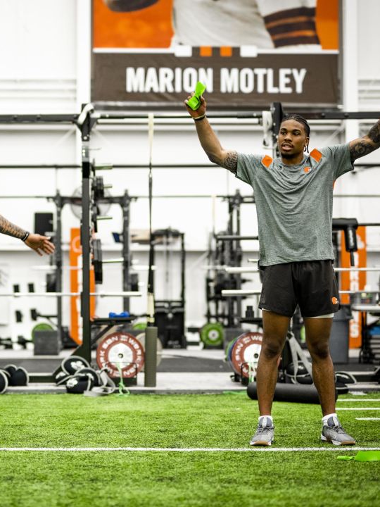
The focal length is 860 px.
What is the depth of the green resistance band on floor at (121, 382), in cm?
597.3
